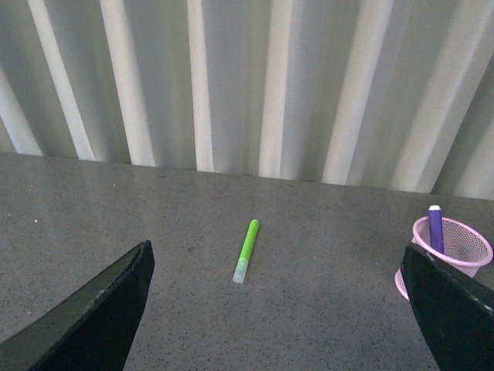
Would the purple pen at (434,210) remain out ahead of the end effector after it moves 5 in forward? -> yes
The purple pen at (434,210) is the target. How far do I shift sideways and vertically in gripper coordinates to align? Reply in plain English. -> The sideways and vertical offset from the gripper's axis to the purple pen at (434,210) is 9.6 in right and 6.3 in down.
